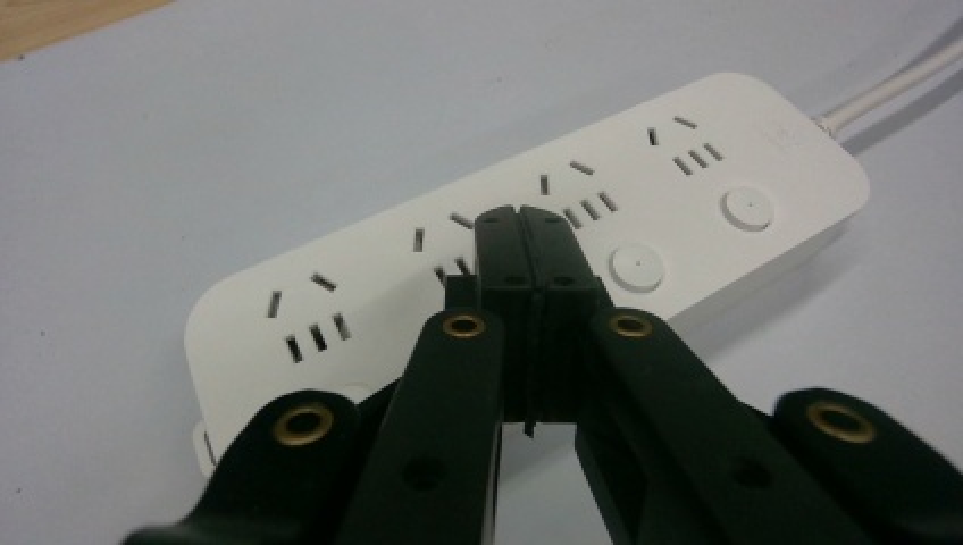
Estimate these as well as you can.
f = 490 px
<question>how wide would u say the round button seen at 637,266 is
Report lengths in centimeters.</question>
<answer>About 1.5 cm, judging by the image.</answer>
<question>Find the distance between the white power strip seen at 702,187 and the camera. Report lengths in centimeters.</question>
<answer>About 15.2 cm from the camera.</answer>
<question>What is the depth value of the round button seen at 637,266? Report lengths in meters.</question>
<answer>Roughly 0.136 m from the viewpoint.</answer>
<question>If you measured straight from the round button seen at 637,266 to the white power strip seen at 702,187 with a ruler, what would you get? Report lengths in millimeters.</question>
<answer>Around 39 mm.</answer>
